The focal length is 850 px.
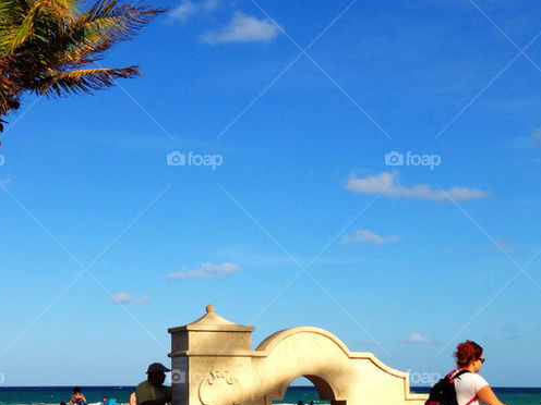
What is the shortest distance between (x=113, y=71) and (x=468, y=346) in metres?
10.6

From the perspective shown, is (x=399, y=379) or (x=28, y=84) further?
(x=28, y=84)

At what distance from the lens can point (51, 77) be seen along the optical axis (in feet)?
54.9

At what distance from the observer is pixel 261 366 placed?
9.97m

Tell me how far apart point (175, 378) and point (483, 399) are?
11.7 ft

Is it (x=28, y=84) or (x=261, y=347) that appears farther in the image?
(x=28, y=84)

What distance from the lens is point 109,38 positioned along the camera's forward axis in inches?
656

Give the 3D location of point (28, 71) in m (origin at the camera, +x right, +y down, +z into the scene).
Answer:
(-4.74, -2.59, 16.44)

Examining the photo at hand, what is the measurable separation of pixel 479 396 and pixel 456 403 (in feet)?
0.70

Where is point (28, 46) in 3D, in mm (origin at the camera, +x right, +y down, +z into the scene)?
(-4695, -3053, 16305)

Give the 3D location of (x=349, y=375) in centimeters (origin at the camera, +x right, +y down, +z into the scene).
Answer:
(94, 208, 1041)

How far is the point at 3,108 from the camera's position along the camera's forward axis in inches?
645

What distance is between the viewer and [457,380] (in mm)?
8203

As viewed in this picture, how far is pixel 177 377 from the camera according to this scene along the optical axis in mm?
9833

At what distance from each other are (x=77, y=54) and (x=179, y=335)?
8.56 meters

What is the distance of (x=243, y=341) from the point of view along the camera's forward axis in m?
9.92

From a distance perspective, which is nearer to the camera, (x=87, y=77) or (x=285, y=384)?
(x=285, y=384)

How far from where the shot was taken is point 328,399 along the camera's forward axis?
10.6 m

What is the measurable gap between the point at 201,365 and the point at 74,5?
949 centimetres

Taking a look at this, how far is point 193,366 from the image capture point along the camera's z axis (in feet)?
31.2

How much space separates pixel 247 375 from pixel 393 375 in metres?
1.96
